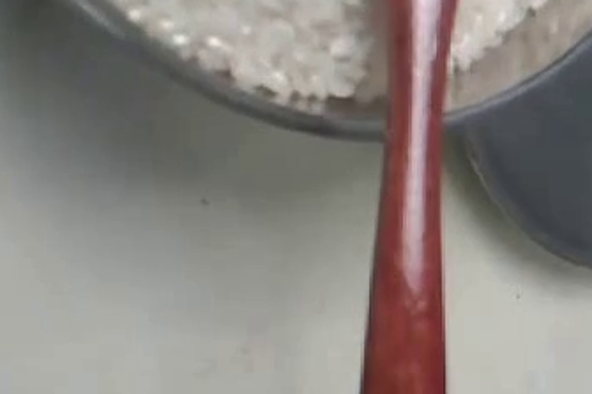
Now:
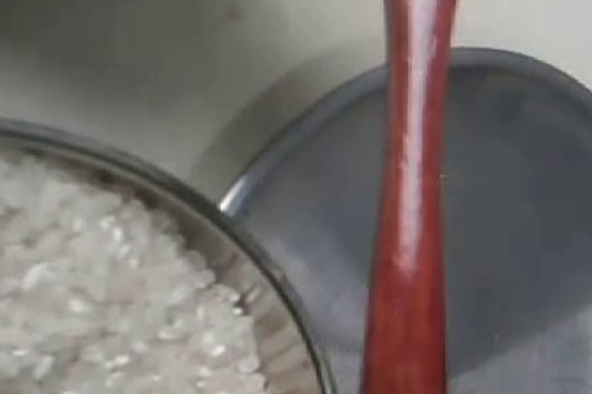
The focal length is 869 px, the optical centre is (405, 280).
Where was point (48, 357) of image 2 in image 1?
out of view
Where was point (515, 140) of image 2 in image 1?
out of view
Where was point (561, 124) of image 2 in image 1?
out of view
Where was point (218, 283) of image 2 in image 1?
out of view
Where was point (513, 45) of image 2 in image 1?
out of view
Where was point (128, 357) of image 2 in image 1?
out of view
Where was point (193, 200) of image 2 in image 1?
out of view
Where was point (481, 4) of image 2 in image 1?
out of view
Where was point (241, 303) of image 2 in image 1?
out of view
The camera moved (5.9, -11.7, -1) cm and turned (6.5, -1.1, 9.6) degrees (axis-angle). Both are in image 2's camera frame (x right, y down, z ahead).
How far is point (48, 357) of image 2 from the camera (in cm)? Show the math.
Same point in image 1: out of view, so can't triangulate
Depth by eye ≈ 13.9 cm
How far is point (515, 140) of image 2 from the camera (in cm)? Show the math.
Same point in image 1: out of view, so can't triangulate
Depth by eye ≈ 25.9 cm
